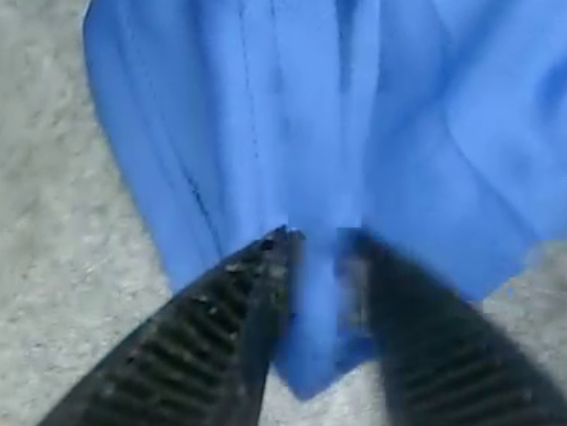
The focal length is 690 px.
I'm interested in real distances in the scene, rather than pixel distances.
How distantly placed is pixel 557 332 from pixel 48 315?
160 millimetres

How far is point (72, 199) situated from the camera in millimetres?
206

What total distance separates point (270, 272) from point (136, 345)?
0.095 feet

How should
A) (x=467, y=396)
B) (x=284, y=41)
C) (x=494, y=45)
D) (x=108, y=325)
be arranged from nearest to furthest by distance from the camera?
1. (x=467, y=396)
2. (x=284, y=41)
3. (x=494, y=45)
4. (x=108, y=325)

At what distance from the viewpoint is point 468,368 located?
9.6 cm

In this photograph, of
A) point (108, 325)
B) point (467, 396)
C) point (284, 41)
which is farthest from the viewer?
point (108, 325)

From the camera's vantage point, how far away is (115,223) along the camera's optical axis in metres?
0.208

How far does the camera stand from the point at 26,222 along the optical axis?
20.8 centimetres

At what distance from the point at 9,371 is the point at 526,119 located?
17.1 cm

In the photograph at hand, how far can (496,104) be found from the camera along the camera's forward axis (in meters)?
0.179

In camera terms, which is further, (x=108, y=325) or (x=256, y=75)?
(x=108, y=325)

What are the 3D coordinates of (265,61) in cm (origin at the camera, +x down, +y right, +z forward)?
(-3.3, -0.4, 15.1)

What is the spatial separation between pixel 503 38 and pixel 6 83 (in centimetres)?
13.4

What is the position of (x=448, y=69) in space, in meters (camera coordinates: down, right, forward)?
(-0.038, 0.044, 0.178)

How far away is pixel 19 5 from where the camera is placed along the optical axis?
18.6cm

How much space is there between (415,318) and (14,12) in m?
0.138

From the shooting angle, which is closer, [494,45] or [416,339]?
[416,339]

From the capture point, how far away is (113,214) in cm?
20.7

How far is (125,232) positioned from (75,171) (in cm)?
2.3

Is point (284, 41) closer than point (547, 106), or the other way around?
point (284, 41)

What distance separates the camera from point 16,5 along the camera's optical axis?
186mm

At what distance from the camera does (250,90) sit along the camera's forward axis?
15.2 centimetres

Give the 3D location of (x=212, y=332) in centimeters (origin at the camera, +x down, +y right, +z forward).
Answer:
(1.8, -1.0, 10.7)
